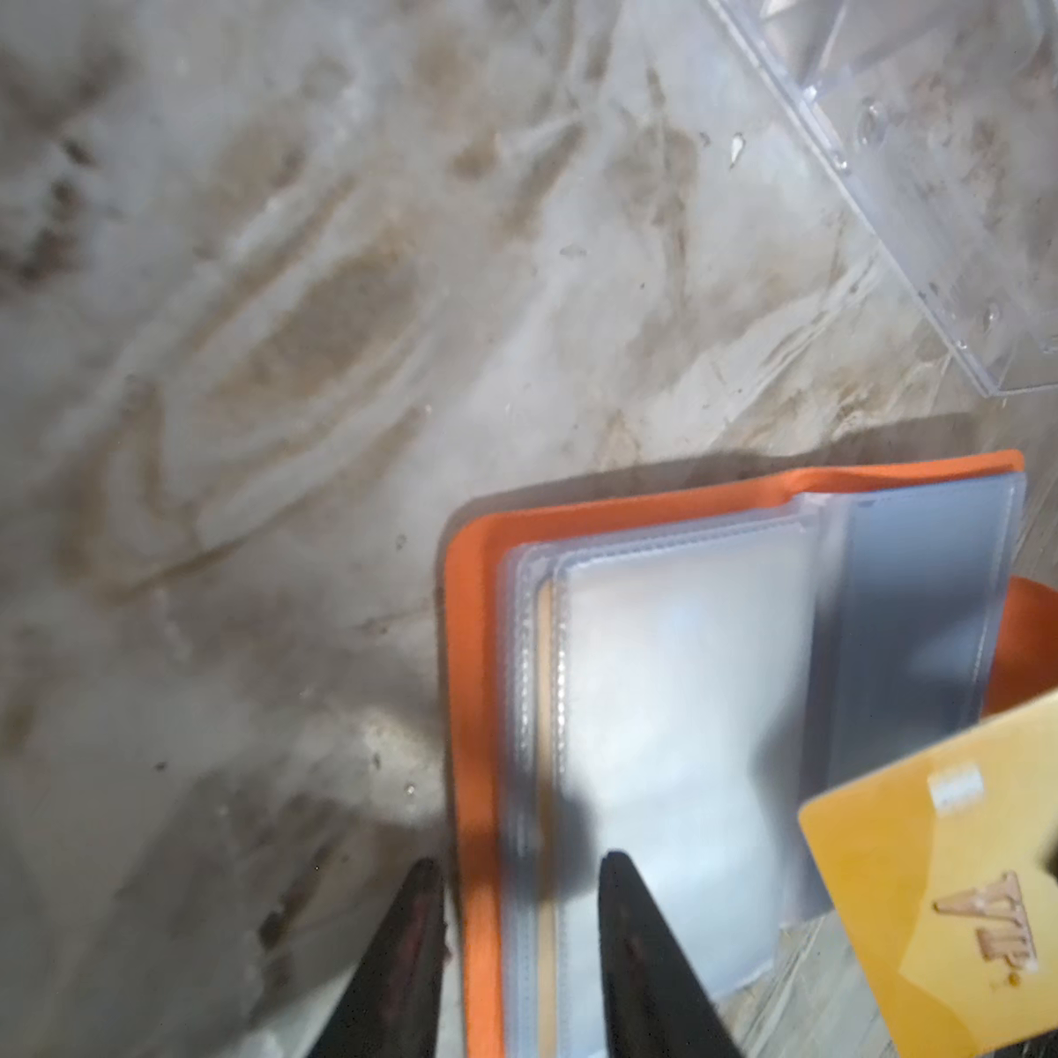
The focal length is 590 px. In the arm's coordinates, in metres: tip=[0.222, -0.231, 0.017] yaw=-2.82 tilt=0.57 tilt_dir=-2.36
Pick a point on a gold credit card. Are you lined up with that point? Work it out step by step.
Gold credit card: at (968, 881)
Spot straight below the gripper: (506, 889)
Offset right in the picture ≈ 0.080 m
Offset up in the picture ≈ -0.009 m
Picture right, in the arm's axes = (cos(yaw), sin(yaw)) = (cos(-2.82), sin(-2.82)) = (-0.949, -0.316)
Picture up, in the arm's axes = (-sin(yaw), cos(yaw)) = (0.316, -0.949)
Move = offset right × picture right + offset up × picture up = 0.080 × (-0.949, -0.316) + (-0.009) × (0.316, -0.949) = (-0.079, -0.017) m
New position = tip + move = (0.222, -0.231) + (-0.079, -0.017) = (0.143, -0.248) m
Length of the move = √((-0.079)² + (-0.017)²) = 0.081 m
Lined up (within 0.02 m)? 0.081 ≥ 0.02, so no
